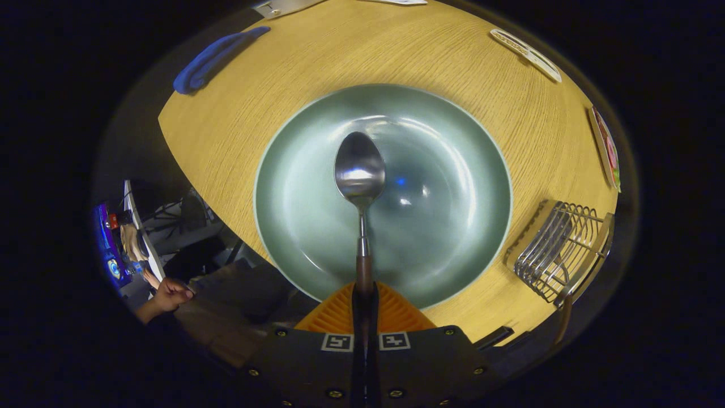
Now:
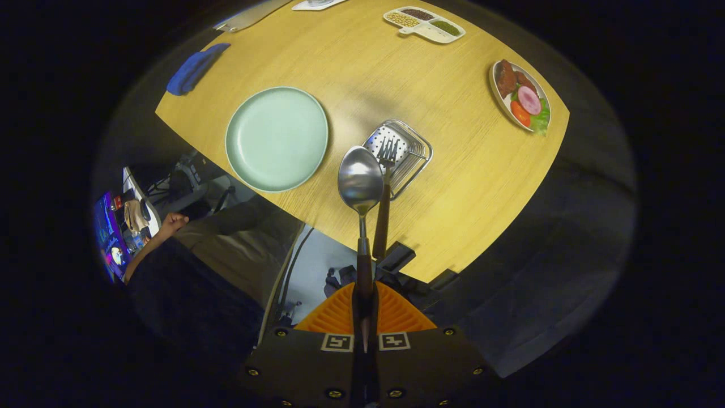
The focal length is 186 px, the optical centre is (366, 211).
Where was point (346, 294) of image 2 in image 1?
on the gripper
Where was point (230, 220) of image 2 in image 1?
[258, 294]
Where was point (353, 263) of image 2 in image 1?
hidden
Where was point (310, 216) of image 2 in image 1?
hidden
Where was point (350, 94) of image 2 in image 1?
[515, 141]
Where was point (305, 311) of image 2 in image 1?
hidden
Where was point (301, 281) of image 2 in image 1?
hidden
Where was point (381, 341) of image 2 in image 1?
on the gripper
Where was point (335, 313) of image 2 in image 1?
on the gripper
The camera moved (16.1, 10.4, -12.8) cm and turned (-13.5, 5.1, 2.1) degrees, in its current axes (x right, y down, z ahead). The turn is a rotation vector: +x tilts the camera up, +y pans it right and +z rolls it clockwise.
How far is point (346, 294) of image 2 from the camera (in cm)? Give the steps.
In image 1: it moves with the camera, so can't triangulate
Depth ≈ 11.7 cm
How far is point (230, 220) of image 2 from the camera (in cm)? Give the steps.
In image 1: (258, 294)
Lens distortion: too large to triangulate
Depth ≈ 45.9 cm
